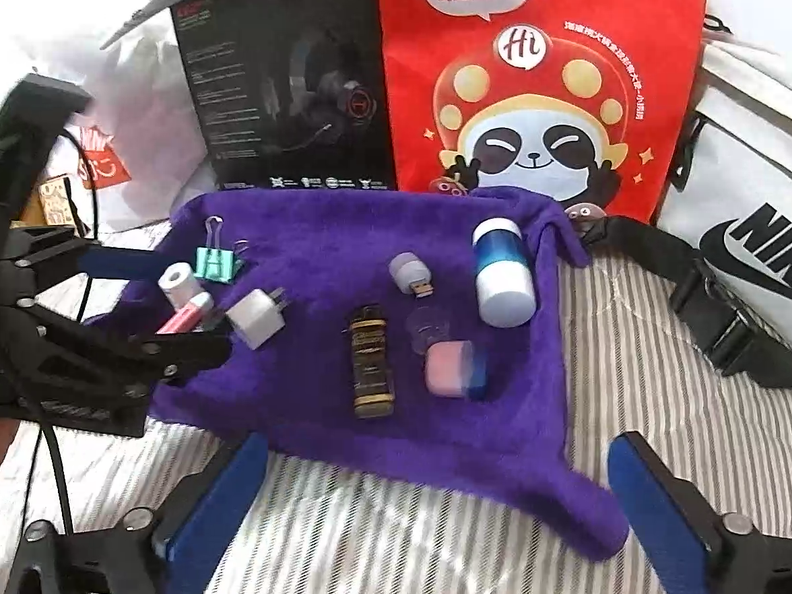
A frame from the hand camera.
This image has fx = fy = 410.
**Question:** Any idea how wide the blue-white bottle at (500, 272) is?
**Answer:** 3.6 cm

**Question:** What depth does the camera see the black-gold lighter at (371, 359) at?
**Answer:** 24.4 cm

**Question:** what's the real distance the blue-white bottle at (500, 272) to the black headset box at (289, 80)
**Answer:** 24.5 cm

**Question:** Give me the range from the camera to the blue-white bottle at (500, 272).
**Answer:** 25.4 cm

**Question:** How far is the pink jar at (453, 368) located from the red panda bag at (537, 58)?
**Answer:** 21.5 cm

